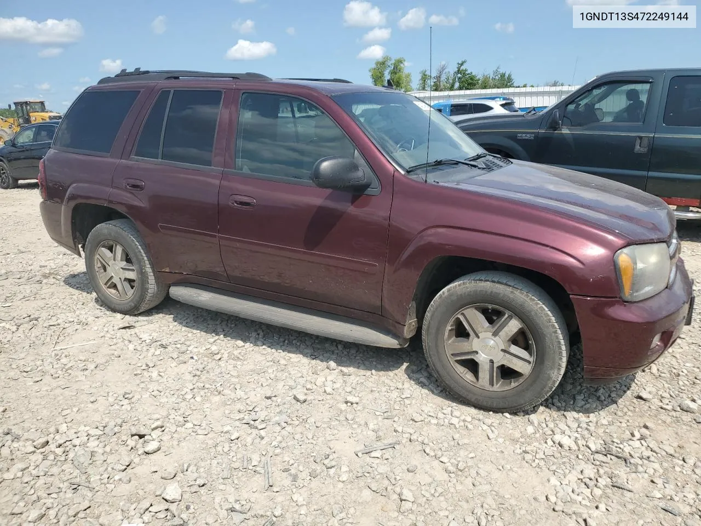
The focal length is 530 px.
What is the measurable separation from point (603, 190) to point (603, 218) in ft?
2.17

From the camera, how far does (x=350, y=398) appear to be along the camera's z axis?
330 cm

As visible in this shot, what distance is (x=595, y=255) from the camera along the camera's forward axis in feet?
8.69

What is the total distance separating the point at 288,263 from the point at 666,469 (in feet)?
7.89

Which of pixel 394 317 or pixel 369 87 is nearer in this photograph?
pixel 394 317

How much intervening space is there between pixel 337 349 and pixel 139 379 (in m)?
1.38

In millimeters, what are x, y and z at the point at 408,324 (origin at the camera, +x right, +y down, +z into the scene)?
(358, 379, 3289)

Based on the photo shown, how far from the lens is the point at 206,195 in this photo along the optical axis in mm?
3754

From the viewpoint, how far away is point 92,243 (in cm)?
450

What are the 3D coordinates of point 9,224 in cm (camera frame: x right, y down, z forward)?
(-579, -66, 900)

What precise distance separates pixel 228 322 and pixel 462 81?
3894cm

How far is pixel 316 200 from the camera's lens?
334 centimetres

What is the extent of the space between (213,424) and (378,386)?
1051mm

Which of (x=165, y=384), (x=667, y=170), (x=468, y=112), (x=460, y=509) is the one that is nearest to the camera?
(x=460, y=509)

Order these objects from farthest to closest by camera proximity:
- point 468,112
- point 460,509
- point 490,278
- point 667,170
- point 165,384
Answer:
point 468,112 > point 667,170 > point 165,384 > point 490,278 > point 460,509

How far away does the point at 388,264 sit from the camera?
320cm

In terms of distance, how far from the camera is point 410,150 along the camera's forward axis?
348 centimetres

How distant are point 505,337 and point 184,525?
6.12ft

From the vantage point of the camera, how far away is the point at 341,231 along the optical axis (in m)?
3.29

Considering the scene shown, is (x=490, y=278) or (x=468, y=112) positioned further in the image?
(x=468, y=112)

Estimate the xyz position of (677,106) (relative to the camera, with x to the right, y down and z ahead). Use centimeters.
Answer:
(394, -189, 639)

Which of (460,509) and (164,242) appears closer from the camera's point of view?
(460,509)

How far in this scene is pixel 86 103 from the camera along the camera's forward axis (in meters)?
4.60
